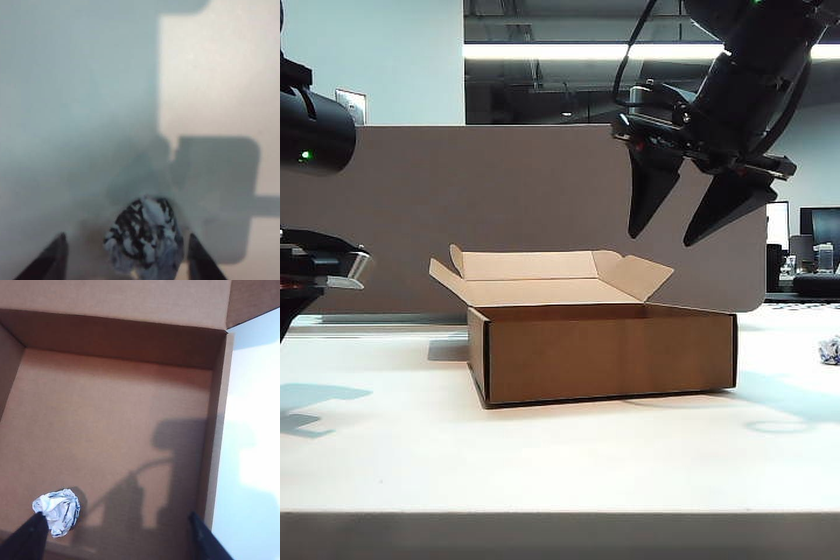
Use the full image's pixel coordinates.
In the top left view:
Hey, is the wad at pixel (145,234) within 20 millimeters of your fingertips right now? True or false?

True.

